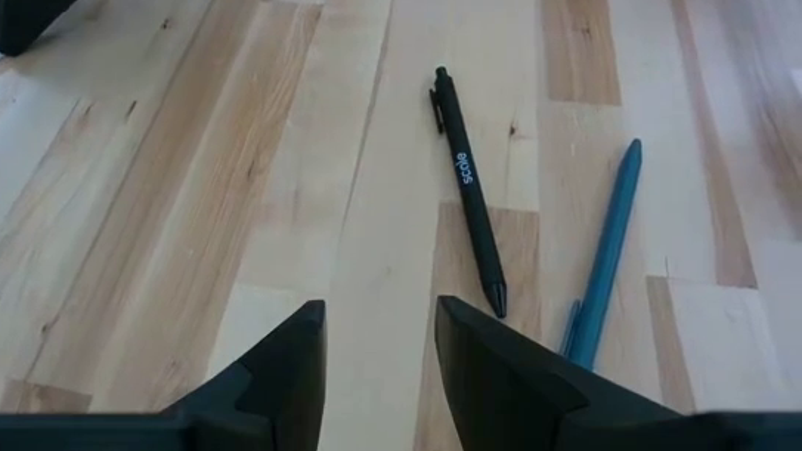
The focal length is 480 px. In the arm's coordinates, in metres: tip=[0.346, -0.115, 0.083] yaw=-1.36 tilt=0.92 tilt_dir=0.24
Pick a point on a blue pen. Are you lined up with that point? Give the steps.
Blue pen: pixel (603, 255)
Where the gripper would land if lowered vertically: (371, 412)
Gap right in the picture ≈ 0.104 m
Gap up in the picture ≈ 0.062 m
Picture right, in the arm's axes = (cos(yaw), sin(yaw)) = (cos(-1.36), sin(-1.36)) = (0.209, -0.978)
Picture up, in the arm's axes = (-sin(yaw), cos(yaw)) = (0.978, 0.209)
Move = gap right * picture right + gap up * picture up = 0.104 * (0.209, -0.978) + 0.062 * (0.978, 0.209) = (0.082, -0.089) m
Goal = tip + move = (0.346, -0.115) + (0.082, -0.089) = (0.428, -0.204) m
Length of the move = sqrt(0.082^2 + (-0.089)^2) = 0.121 m
Lined up (within 0.02 m)? 0.121 >= 0.02, so no
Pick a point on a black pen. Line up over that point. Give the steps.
Black pen: pixel (468, 188)
Where the gripper would land if lowered vertically: (371, 412)
Gap right in the picture ≈ 0.051 m
Gap up in the picture ≈ 0.099 m
Picture right, in the arm's axes = (cos(yaw), sin(yaw)) = (cos(-1.36), sin(-1.36)) = (0.209, -0.978)
Picture up, in the arm's axes = (-sin(yaw), cos(yaw)) = (0.978, 0.209)
Move = gap right * picture right + gap up * picture up = 0.051 * (0.209, -0.978) + 0.099 * (0.978, 0.209) = (0.107, -0.029) m
Goal = tip + move = (0.346, -0.115) + (0.107, -0.029) = (0.453, -0.144) m
Length of the move = sqrt(0.107^2 + (-0.029)^2) = 0.111 m
Lined up to begin with (within 0.02 m)? 0.111 >= 0.02, so no
